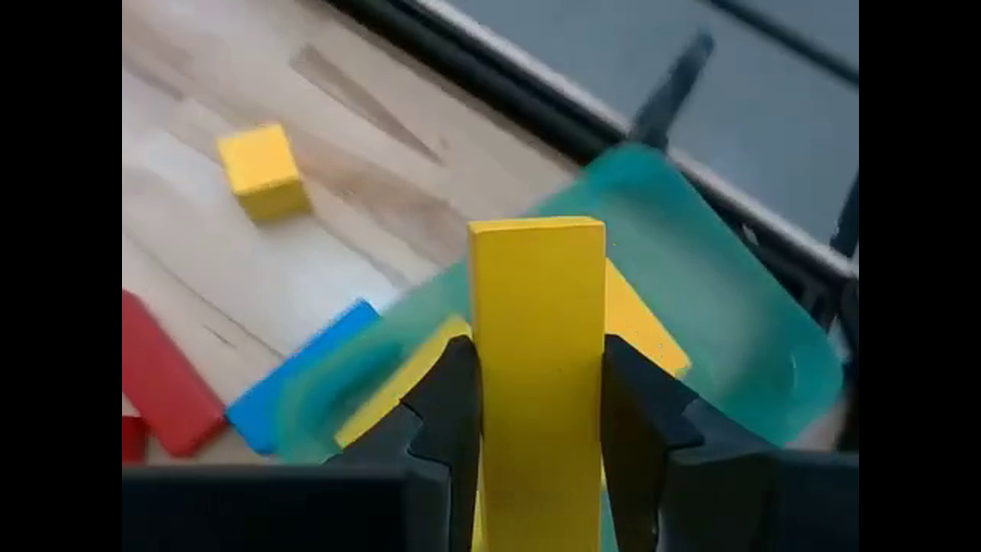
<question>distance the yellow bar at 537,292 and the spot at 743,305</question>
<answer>17.6 cm</answer>
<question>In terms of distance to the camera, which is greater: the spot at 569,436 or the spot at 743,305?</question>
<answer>the spot at 743,305</answer>
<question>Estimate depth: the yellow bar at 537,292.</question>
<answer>9.2 cm</answer>
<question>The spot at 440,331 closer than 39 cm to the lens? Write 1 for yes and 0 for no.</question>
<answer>1</answer>
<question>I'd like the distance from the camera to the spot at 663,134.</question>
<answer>25.9 cm</answer>
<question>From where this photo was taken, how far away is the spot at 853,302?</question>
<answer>25.2 cm</answer>
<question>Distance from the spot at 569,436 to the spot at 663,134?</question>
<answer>20.7 cm</answer>
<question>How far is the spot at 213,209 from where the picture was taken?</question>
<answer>24.1 cm</answer>
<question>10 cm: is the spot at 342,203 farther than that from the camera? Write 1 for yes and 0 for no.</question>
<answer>1</answer>
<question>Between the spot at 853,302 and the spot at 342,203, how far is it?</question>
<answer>26.2 cm</answer>
